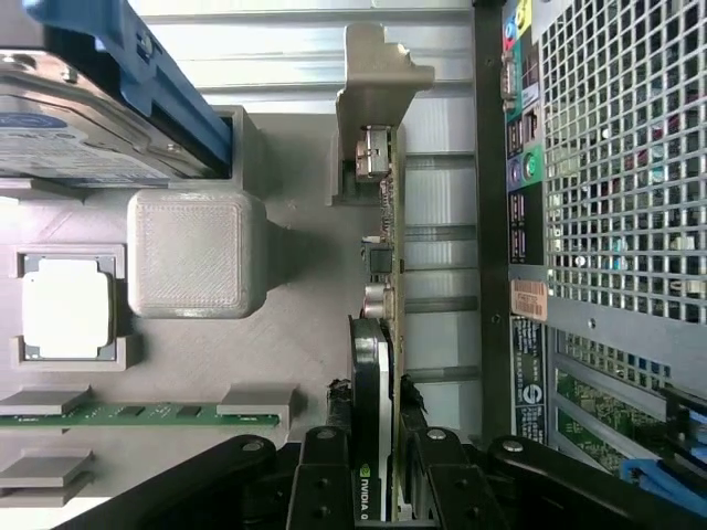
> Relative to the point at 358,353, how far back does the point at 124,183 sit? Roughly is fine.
Approximately 80 mm
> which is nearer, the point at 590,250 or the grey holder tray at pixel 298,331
The point at 590,250
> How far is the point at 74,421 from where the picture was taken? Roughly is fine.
Approximately 210 mm
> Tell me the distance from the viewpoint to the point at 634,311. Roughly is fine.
Approximately 133 mm
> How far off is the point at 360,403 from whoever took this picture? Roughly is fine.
Approximately 131 mm
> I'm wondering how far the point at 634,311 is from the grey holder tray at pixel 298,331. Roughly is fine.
Approximately 158 mm
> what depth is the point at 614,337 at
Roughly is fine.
Approximately 143 mm
